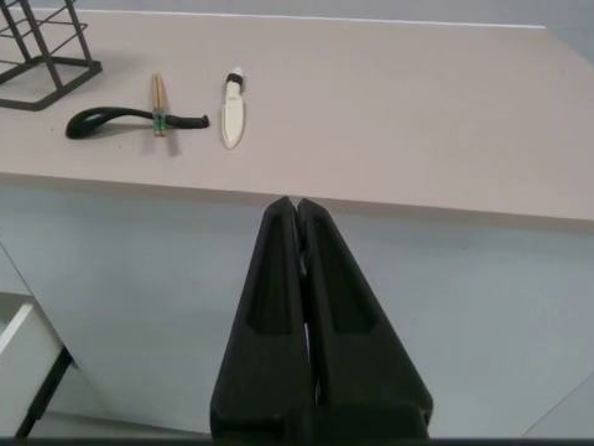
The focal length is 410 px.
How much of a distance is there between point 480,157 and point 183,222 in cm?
33.7

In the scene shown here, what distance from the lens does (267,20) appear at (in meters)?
0.839

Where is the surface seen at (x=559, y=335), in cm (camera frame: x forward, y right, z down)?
(52.8, 32.9, 14.1)

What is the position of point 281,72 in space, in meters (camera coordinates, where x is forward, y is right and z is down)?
(0.622, -0.026, -0.233)

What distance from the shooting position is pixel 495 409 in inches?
27.20

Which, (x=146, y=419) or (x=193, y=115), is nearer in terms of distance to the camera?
(x=193, y=115)

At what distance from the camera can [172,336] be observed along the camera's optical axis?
0.608m

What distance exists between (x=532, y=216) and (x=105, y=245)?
1.518 feet

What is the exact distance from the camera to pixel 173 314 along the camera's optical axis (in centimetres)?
56.4

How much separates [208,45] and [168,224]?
425 mm

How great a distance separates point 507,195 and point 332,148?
0.185 m

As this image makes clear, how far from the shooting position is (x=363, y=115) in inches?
20.67

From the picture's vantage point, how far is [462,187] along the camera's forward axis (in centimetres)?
41.7

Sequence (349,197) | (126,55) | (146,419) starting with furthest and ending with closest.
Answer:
(146,419) > (126,55) > (349,197)

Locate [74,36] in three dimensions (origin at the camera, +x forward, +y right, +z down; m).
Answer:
(0.694, -0.402, -0.337)

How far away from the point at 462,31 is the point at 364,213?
630mm

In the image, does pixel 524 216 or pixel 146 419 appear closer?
pixel 524 216

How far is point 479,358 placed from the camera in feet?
1.905

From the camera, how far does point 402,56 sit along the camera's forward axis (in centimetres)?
70.2

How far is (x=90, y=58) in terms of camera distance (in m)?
0.587

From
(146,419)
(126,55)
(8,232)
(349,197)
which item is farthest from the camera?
(146,419)

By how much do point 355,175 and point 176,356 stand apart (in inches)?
17.30
